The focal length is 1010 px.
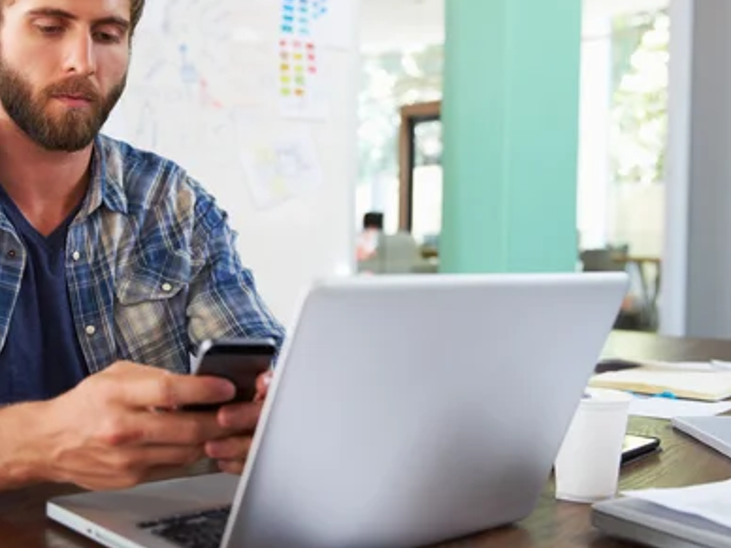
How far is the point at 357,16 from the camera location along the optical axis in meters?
3.07

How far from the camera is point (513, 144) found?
10.0 ft

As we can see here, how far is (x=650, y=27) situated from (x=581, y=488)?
6.56 metres

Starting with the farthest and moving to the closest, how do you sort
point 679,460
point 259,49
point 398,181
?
point 398,181 > point 259,49 > point 679,460

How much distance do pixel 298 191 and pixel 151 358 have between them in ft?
5.15

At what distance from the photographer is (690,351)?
6.93 ft

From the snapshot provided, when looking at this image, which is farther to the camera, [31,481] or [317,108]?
[317,108]

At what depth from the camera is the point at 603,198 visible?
24.6ft

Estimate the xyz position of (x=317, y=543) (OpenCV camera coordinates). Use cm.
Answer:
(-3, 18, 68)

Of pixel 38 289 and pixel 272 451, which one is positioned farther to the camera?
pixel 38 289

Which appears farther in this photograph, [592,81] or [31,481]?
[592,81]

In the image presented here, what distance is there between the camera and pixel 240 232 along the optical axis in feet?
9.27

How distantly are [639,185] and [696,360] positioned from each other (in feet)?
17.0

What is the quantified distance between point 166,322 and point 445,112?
195cm

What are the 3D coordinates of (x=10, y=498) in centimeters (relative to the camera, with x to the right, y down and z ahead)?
(-30, 19, 85)

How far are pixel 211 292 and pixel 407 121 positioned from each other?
7986 mm

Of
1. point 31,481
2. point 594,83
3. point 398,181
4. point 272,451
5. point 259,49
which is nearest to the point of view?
point 272,451

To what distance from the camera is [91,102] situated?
1.35 metres

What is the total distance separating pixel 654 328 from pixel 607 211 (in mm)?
2002

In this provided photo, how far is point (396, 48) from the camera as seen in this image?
8.96 meters

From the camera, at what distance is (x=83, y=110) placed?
4.41 ft

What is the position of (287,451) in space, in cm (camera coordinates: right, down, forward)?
(-5, 11, 63)

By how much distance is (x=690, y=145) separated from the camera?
4.14m
